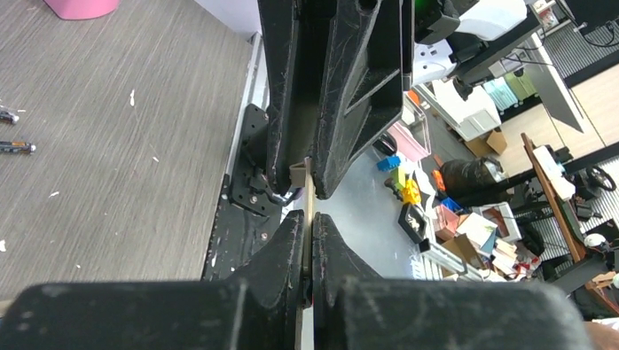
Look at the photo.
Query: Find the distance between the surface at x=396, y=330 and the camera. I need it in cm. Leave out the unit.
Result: 3.3
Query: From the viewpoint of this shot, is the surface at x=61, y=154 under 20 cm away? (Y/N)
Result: N
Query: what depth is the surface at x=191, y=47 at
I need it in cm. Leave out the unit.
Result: 62.2
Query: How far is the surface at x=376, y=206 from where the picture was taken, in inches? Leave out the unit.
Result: 31.9
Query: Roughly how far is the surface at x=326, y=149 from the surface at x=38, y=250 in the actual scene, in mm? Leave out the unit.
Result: 334
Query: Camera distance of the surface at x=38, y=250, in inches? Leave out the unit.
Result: 13.8
